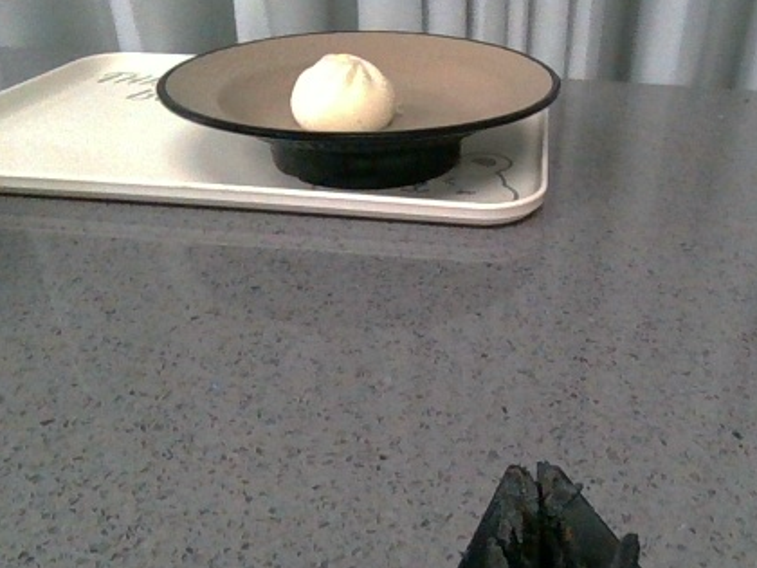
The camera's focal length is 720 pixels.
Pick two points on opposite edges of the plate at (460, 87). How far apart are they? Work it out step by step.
Physical size ≈ 18.8 cm
Edges: (170, 109), (541, 109)
Size in pixels = 541 - 170 = 371 px
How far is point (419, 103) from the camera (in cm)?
46.9
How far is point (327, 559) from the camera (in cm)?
18.6
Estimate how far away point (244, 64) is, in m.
0.454
